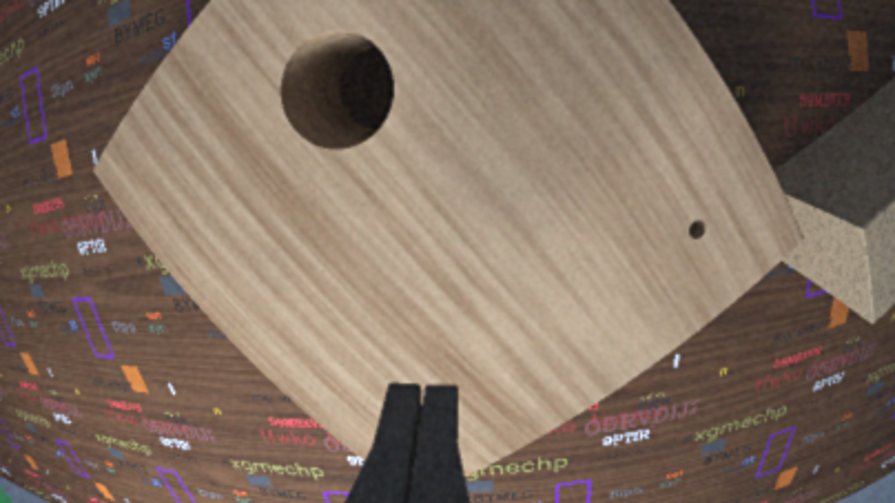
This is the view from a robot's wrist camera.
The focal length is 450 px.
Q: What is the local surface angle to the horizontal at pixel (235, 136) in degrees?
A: 0°
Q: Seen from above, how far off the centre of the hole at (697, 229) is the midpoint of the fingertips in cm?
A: 8.9 cm
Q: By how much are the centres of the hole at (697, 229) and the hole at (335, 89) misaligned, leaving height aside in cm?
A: 11.9 cm
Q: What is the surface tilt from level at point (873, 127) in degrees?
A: 90°
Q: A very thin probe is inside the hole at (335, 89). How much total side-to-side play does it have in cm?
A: 3.5 cm
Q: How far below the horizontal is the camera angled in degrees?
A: 69°
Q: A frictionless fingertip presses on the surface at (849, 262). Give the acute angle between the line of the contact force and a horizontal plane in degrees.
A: 0°
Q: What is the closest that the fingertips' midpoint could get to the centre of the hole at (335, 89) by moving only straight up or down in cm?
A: 7.9 cm
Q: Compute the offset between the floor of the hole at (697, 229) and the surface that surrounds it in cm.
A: 0.8 cm
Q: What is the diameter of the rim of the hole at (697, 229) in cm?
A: 0.7 cm
